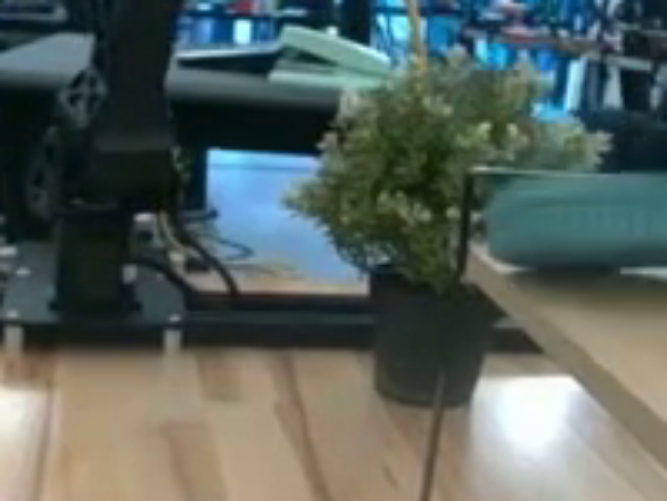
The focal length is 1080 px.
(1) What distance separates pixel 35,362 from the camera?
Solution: It's roughly 0.698 m from the lens.
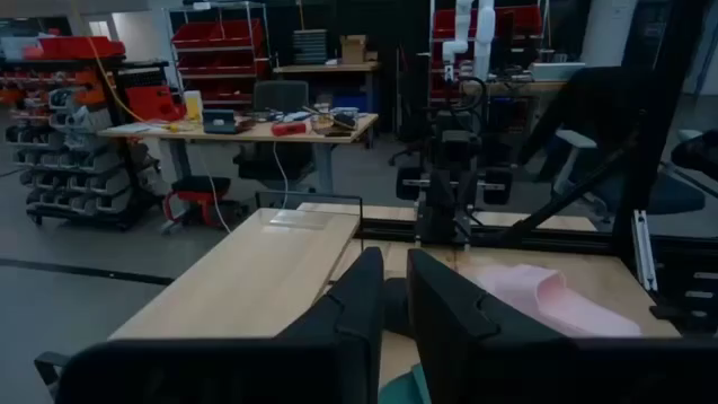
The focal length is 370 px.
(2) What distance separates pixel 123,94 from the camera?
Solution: It's roughly 2.546 m from the lens.
